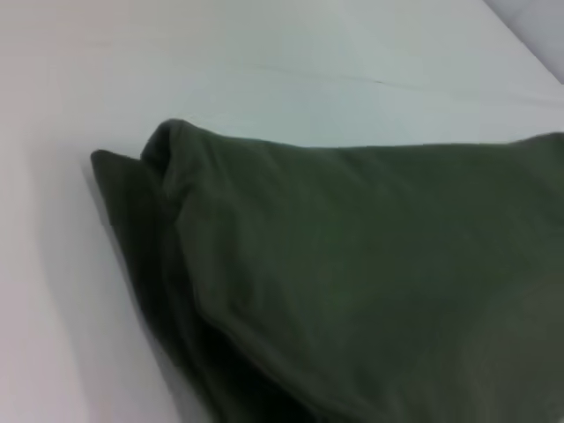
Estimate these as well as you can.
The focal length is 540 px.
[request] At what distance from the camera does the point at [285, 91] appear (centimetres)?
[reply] 43.0 cm
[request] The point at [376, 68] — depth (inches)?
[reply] 21.4 in
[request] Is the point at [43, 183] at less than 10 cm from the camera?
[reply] No
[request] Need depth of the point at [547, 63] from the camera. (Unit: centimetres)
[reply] 87.0 cm
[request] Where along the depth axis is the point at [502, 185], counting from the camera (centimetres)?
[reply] 48.4 cm
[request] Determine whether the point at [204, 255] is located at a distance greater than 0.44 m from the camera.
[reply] No
